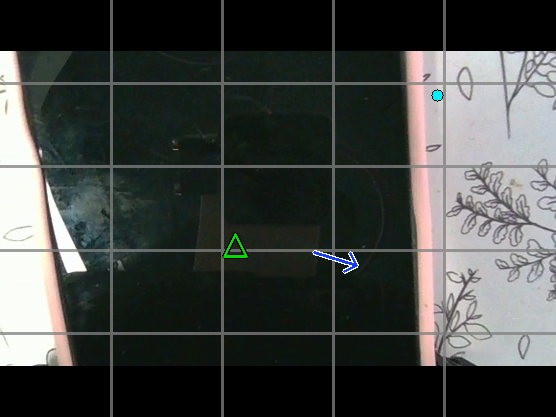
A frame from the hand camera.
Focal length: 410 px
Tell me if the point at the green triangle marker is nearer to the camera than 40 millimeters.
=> No
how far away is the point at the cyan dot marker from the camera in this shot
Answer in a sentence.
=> The depth of the point at the cyan dot marker is 90 millimeters.
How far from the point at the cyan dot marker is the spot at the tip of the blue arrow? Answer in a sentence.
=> The distance from the spot at the tip of the blue arrow to the point at the cyan dot marker is 39 millimeters.
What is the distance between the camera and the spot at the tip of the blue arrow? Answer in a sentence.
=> Seen from the camera, the spot at the tip of the blue arrow lies at a depth of 90 millimeters.
